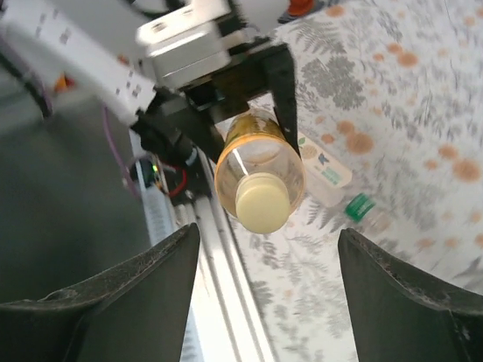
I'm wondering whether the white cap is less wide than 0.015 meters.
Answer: no
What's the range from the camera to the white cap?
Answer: 0.185 meters
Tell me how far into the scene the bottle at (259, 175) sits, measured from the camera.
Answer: 0.195 meters
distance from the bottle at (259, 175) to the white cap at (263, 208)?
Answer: 0.021 meters
